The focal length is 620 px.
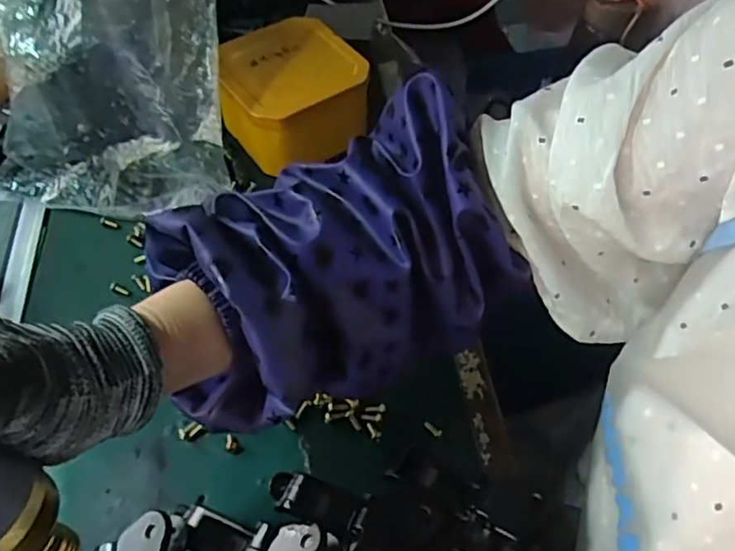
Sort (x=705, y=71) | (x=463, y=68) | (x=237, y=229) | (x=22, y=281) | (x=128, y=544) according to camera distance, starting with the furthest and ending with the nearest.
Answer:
(x=463, y=68) → (x=22, y=281) → (x=128, y=544) → (x=237, y=229) → (x=705, y=71)

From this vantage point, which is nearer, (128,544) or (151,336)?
(151,336)

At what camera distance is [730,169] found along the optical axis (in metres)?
0.215

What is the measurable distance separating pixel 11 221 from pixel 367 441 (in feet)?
0.997

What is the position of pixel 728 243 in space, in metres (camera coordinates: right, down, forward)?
(0.132, -0.012, 0.223)

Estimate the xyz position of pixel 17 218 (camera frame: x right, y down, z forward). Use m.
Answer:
(-0.253, -0.042, 0.456)

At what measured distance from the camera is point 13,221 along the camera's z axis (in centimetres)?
45.4

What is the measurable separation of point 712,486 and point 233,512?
9.39 inches

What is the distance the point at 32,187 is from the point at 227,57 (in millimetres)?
175

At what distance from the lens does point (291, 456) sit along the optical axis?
0.363m

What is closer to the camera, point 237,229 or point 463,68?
point 237,229

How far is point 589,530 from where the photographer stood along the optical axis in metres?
0.293

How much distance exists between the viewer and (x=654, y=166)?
0.750 ft

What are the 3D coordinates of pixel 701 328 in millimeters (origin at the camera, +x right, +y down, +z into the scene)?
(130, 20, 241)

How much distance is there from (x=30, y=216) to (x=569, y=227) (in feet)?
1.258

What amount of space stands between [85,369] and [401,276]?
125mm

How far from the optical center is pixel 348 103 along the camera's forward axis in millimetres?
448

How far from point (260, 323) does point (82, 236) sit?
0.276 m

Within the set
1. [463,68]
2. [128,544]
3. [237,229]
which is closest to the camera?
[237,229]

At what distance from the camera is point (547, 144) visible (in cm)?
25.8

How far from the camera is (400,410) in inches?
14.66

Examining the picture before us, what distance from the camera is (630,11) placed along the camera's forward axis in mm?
815
